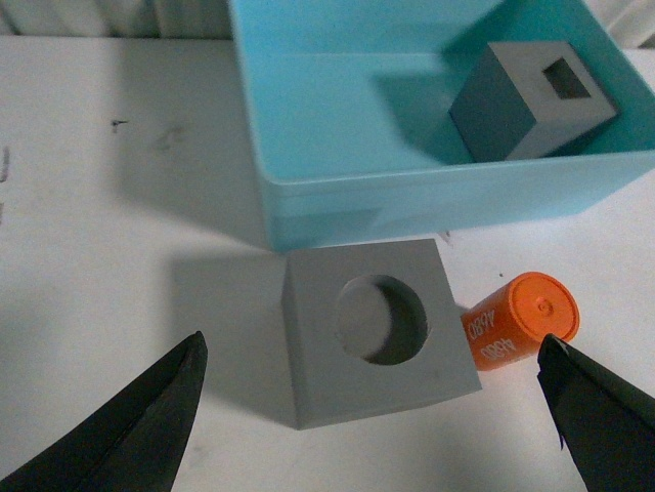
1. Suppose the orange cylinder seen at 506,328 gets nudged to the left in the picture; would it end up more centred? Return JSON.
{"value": "yes"}
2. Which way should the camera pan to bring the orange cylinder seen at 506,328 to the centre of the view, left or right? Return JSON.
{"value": "right"}
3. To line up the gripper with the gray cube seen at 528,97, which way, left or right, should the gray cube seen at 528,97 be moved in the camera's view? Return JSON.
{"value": "left"}
